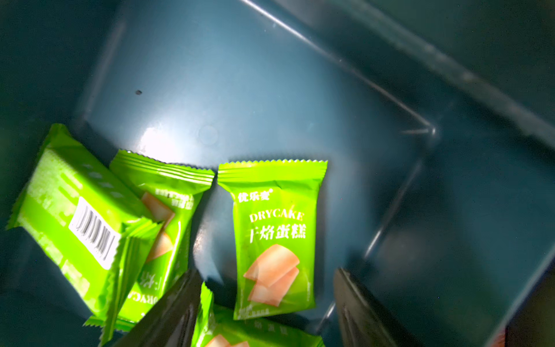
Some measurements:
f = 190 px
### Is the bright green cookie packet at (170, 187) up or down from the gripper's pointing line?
Move up.

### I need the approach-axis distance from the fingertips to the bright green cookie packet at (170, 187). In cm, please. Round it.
Something like 3 cm.

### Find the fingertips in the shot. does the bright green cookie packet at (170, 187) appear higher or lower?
The bright green cookie packet at (170, 187) is higher in the shot.

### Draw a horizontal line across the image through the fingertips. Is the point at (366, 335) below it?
Yes.

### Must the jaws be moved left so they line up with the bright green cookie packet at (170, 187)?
Yes.

